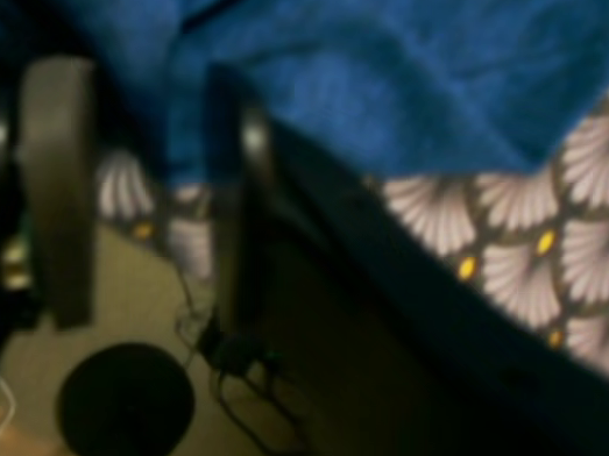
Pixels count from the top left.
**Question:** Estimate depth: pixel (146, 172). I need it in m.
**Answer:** 0.127

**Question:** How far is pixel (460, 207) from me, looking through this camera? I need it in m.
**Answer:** 0.174

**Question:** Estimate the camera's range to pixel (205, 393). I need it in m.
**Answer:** 1.083

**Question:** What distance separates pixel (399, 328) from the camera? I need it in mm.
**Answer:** 68

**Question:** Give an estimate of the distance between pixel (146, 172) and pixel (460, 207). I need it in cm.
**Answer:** 8.4

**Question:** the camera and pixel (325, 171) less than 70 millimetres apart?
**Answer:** No.

